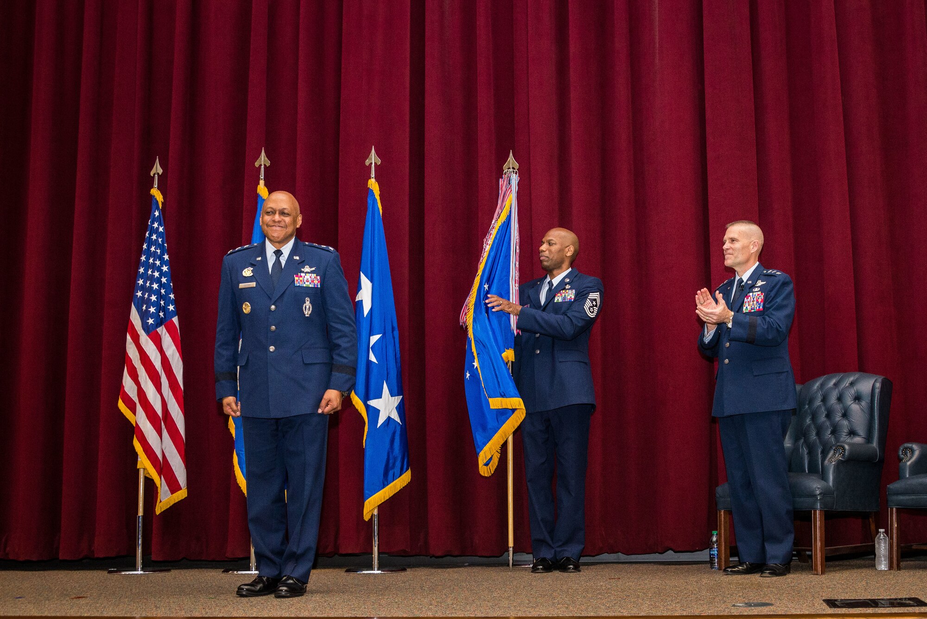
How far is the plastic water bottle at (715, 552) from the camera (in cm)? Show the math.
Endpoints: (717, 531), (713, 570)
Physical span: about 20.4 cm
Apparent span = sqrt((717 - 713)^2 + (570 - 531)^2) = 39 px
Focal length: about 840 px
Distance from the camera = focal length * physical span / apparent span = 840 * 20.4 / 39 = 439.4 cm
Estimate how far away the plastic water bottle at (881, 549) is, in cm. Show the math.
Endpoints: (882, 528), (881, 570)
Physical span: about 20.5 cm
Apparent span = sqrt((882 - 881)^2 + (570 - 528)^2) = 42 px
Distance from the camera = focal length * physical span / apparent span = 840 * 20.5 / 42 = 410.0 cm
